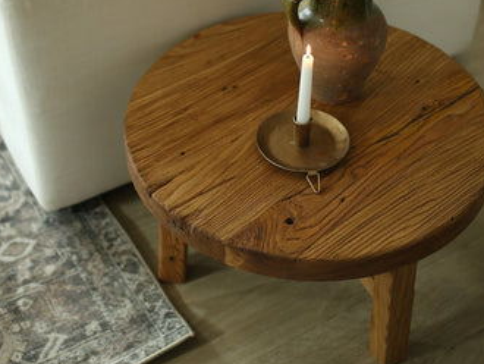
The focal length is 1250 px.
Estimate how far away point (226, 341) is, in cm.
225.0
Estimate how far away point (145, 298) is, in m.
2.307
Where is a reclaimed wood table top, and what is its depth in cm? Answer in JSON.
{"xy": [275, 204], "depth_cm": 196.2}
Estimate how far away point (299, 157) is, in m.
2.018
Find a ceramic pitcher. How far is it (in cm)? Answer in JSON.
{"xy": [338, 25], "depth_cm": 203.3}
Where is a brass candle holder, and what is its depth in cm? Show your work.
Position in the image: (304, 143)
Endpoints: (257, 138), (349, 146)
Size in the image = sqrt((349 - 257)^2 + (146 - 138)^2) = 92 px
Actual size: about 15.1 cm
Depth = focal length * actual size / size in the image = 1250 * 15.1 / 92 = 205.2 cm
